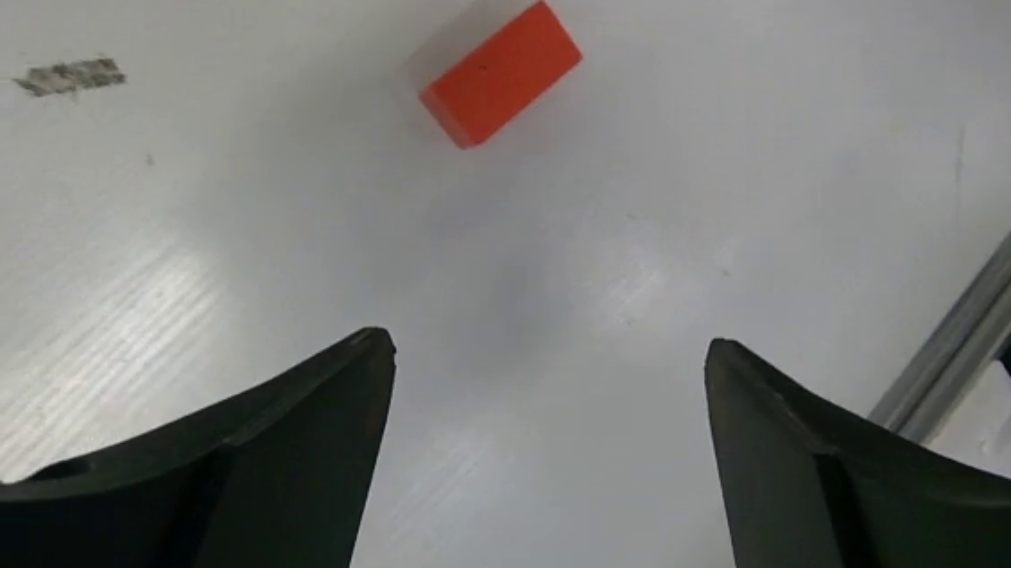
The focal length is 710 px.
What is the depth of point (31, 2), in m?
0.241
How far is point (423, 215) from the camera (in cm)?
30.1
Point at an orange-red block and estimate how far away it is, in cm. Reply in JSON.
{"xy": [531, 51], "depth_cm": 28.4}
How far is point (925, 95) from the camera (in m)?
0.413
